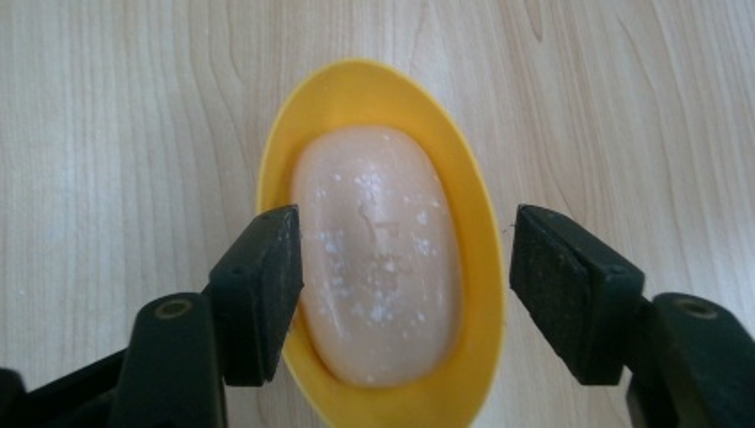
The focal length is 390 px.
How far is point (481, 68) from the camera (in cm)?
19.6
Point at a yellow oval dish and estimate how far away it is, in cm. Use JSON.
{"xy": [357, 93], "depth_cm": 13.8}
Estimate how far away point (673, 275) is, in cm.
18.6
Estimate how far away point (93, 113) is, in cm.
17.7
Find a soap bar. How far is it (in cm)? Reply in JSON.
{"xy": [381, 293], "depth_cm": 11.0}
